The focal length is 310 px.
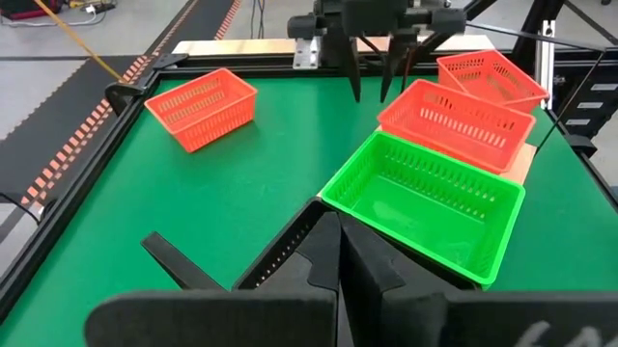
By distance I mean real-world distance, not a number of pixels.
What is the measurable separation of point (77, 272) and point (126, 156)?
200mm

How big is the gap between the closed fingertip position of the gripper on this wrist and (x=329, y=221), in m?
0.01

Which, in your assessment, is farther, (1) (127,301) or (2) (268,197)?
(2) (268,197)

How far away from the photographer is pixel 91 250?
1.275 ft

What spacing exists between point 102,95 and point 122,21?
4.424 feet

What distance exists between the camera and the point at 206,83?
1.813 ft

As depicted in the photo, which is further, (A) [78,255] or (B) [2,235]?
(B) [2,235]

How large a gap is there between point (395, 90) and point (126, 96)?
511 mm

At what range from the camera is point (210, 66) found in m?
0.68

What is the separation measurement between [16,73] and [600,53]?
3.38m

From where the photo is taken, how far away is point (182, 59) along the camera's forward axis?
26.67 inches

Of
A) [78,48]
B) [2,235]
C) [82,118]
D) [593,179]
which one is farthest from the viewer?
[78,48]

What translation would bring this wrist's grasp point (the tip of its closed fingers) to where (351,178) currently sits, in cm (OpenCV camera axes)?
(3.0, -1.7, 21.1)

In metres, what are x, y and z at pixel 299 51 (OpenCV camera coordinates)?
(-0.025, -0.265, 0.659)

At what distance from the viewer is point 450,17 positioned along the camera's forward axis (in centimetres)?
30.4

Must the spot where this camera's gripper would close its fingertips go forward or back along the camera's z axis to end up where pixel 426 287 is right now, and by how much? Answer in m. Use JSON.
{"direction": "back", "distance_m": 0.052}

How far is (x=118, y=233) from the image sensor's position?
15.88 inches

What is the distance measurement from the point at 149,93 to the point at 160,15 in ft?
9.92

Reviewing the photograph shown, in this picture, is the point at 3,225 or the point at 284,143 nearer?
the point at 284,143

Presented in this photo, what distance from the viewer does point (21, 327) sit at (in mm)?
329

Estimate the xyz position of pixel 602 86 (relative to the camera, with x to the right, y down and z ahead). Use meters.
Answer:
(0.585, -0.183, 0.624)

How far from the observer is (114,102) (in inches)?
23.59

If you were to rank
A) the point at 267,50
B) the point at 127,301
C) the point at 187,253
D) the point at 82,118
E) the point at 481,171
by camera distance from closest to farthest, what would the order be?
the point at 127,301 → the point at 481,171 → the point at 187,253 → the point at 267,50 → the point at 82,118

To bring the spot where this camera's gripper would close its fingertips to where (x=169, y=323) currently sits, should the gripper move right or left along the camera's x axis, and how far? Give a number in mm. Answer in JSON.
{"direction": "left", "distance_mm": 27}

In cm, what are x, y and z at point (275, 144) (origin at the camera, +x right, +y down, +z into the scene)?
(-5.8, -5.3, 50.6)

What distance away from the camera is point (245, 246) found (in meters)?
0.38

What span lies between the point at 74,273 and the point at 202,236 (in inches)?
5.95
